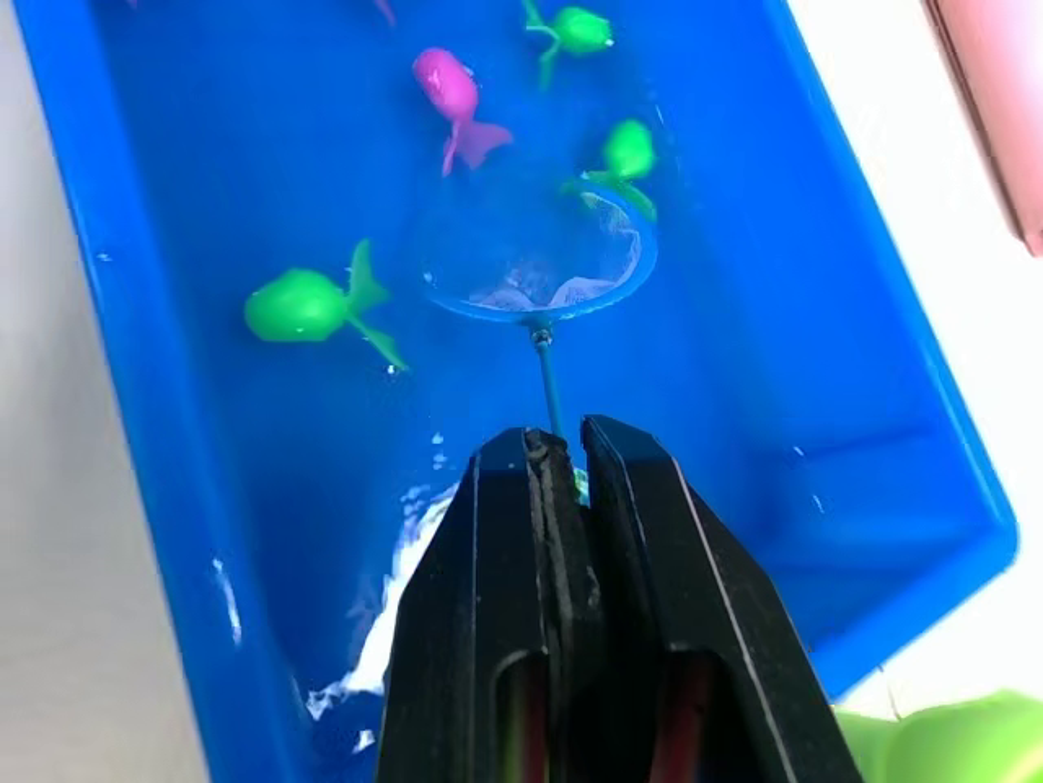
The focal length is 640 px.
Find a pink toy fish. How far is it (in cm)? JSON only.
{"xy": [444, 77], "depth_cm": 18.7}
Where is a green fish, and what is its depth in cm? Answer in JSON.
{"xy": [302, 305], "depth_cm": 14.8}
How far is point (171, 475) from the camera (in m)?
0.093
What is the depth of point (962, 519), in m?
0.172
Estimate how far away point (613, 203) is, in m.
0.193
